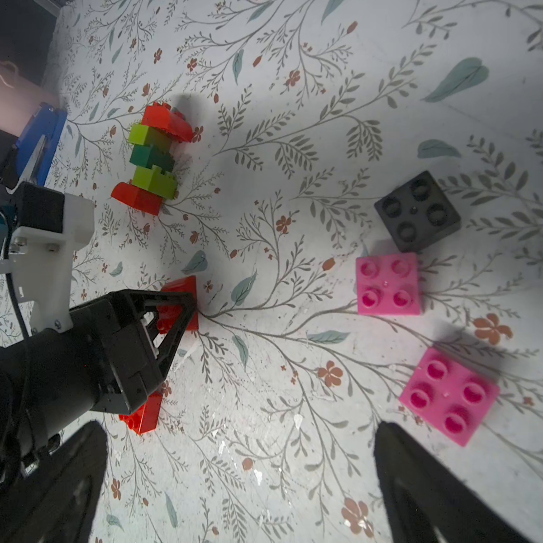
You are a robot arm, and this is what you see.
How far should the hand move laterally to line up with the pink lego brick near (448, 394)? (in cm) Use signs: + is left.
-9.9
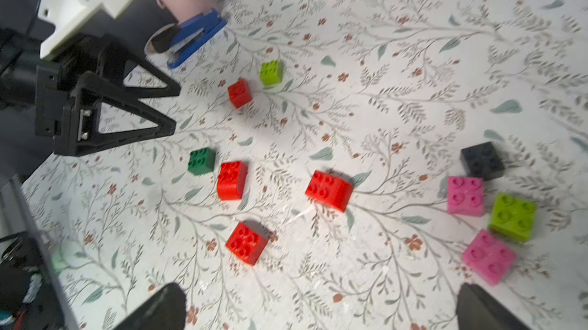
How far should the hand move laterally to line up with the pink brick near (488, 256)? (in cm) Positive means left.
-14.3
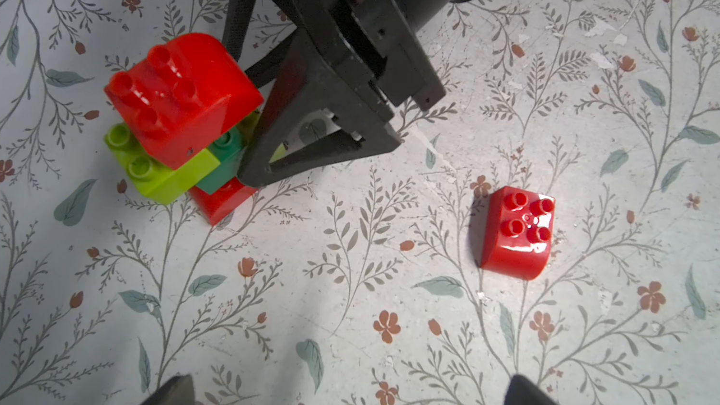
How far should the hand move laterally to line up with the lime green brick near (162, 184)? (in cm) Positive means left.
8.5
